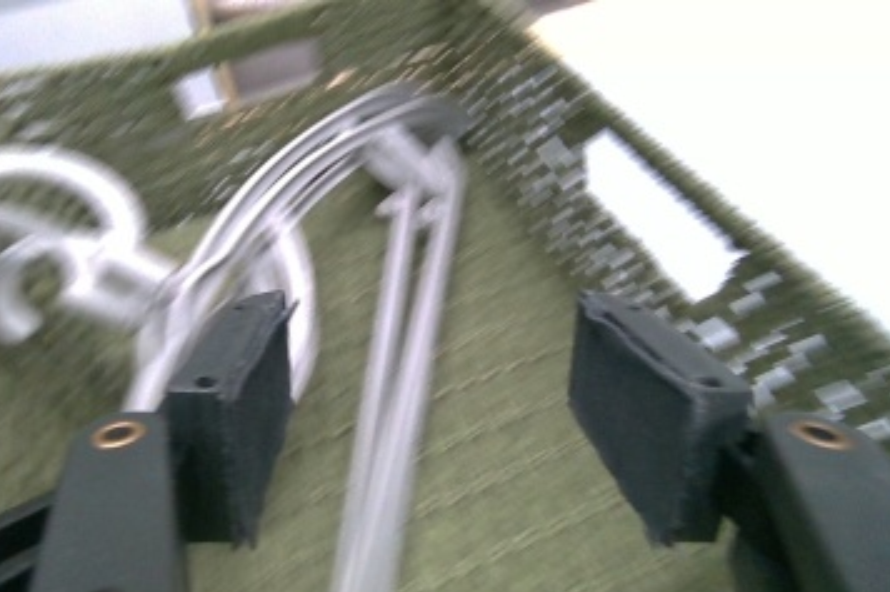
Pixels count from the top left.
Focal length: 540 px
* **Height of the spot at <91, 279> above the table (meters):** 0.096
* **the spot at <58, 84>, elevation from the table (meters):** 0.107
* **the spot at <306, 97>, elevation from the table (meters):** 0.063
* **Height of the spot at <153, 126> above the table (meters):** 0.072
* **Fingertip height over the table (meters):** 0.145
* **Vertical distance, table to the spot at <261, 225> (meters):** 0.056
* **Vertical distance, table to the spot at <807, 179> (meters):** 0.000
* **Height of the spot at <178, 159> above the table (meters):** 0.049
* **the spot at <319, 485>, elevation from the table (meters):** 0.000
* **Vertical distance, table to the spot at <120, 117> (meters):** 0.082
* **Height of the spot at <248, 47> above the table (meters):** 0.101
